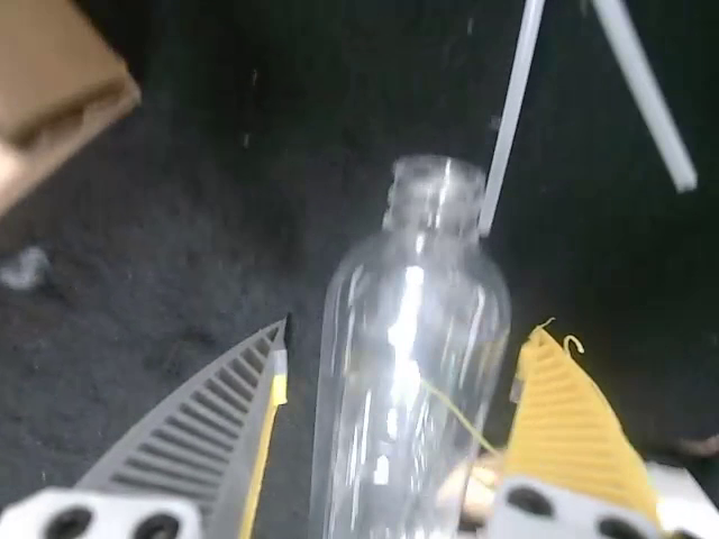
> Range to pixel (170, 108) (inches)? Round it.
5
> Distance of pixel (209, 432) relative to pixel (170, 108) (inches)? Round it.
3
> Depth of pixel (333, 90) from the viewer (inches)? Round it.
5
